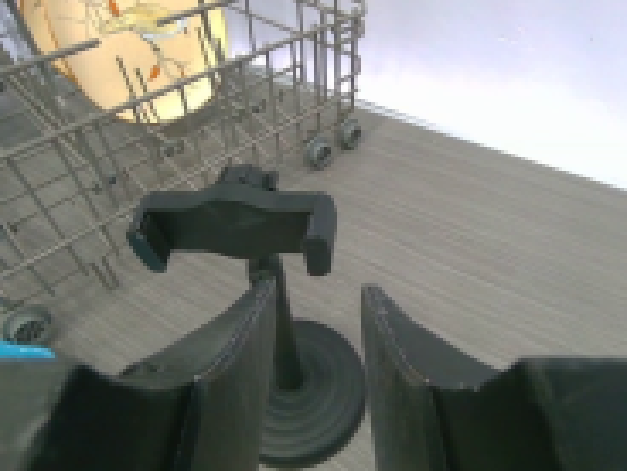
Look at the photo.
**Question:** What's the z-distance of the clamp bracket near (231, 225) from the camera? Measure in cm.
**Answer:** 16.7 cm.

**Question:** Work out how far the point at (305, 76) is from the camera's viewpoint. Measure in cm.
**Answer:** 59.8 cm.

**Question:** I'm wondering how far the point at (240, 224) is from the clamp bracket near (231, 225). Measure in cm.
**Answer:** 0.4 cm.

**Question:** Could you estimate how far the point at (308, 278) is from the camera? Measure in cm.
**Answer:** 39.7 cm.

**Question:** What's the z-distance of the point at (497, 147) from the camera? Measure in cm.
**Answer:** 52.0 cm.

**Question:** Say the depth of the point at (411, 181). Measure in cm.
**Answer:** 48.1 cm.

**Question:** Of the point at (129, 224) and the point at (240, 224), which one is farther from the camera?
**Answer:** The point at (129, 224).

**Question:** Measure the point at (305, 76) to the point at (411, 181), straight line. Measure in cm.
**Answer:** 23.3 cm.

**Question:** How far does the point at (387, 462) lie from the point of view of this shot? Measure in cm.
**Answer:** 8.8 cm.

